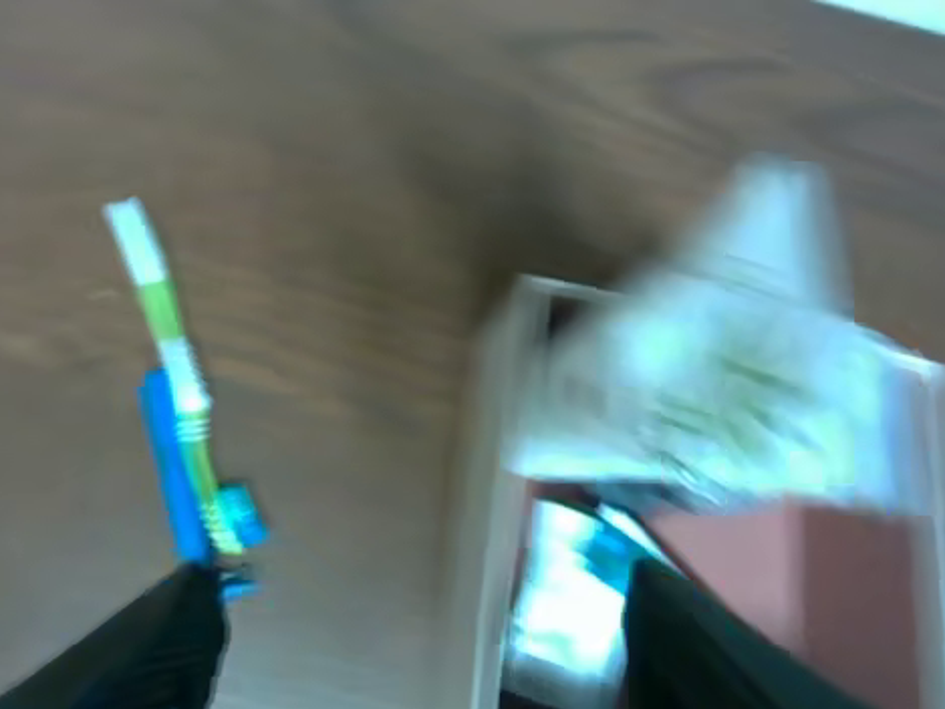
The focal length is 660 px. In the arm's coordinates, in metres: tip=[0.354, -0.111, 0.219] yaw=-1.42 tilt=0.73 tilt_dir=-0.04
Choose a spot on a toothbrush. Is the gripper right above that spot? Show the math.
Toothbrush: at (178, 411)
Where the gripper would land: (322, 555)
Gap right in the image ≈ -0.072 m
Gap up in the image ≈ 0.067 m
Image right, in the arm's axes = (cos(yaw), sin(yaw)) = (cos(-1.42), sin(-1.42)) = (0.150, -0.989)
Image up, in the arm's axes = (-sin(yaw), cos(yaw)) = (0.989, 0.150)
Move = gap right · image right + gap up · image up = -0.072 · (0.150, -0.989) + 0.067 · (0.989, 0.150) = (0.055, 0.081) m
Target = tip + move = (0.354, -0.111) + (0.055, 0.081) = (0.409, -0.030) m
Distance to move = √(0.055² + 0.081²) = 0.098 m
Lined up (within 0.02 m)? 0.098 ≥ 0.02, so no
